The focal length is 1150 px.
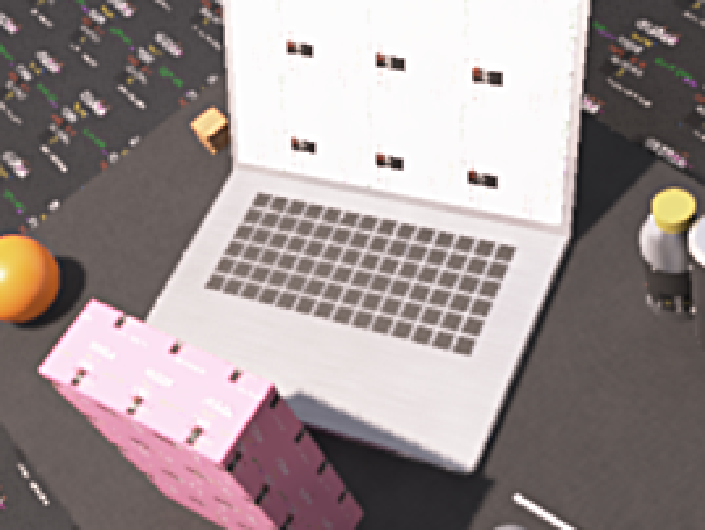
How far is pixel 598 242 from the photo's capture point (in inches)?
38.40

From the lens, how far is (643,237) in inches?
33.92

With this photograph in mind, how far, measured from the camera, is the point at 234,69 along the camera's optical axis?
1079mm

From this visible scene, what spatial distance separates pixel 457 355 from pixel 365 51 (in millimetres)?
276

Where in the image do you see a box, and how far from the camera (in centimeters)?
[208,436], 71.6 centimeters

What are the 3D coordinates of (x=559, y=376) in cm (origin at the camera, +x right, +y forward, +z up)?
(16.6, 91.5, -8.9)

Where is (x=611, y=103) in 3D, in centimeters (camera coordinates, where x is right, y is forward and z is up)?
(43.4, 191.9, 26.9)

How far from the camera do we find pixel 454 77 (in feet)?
3.177

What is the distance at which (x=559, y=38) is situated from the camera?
90.9cm

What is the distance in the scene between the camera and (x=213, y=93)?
121.0 cm

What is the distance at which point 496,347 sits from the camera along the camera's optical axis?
93.2 cm

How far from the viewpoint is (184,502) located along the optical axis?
0.928 meters
